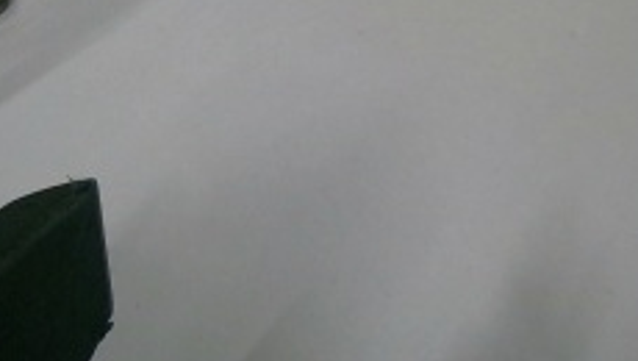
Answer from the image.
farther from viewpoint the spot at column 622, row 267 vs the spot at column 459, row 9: The spot at column 459, row 9.
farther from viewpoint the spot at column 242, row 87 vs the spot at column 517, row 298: The spot at column 242, row 87.
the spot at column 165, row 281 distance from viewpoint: 0.140m.
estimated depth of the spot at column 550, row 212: 0.154m.
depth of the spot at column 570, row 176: 0.161m.
